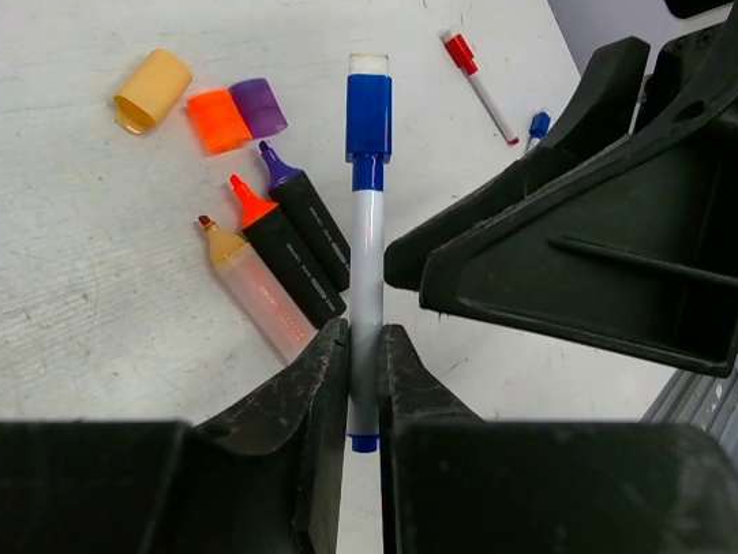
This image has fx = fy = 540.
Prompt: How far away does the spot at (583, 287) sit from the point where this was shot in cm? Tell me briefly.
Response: That's 13.5 cm.

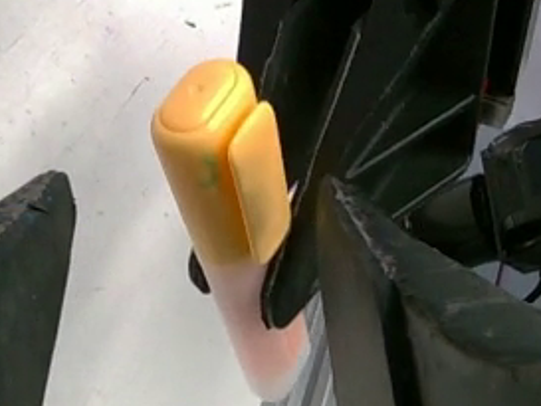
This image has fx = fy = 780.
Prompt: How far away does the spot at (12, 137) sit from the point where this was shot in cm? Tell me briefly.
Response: That's 34.2 cm.

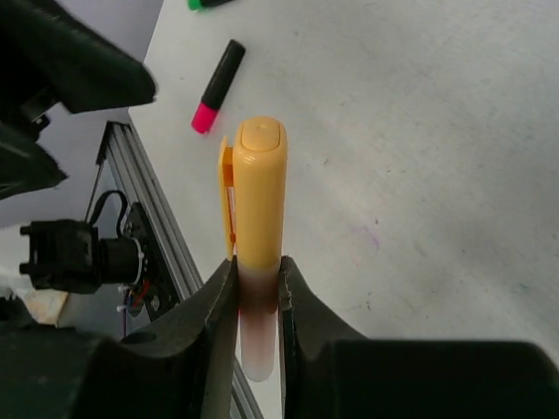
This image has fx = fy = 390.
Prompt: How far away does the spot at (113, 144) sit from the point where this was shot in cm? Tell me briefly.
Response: That's 72.7 cm.

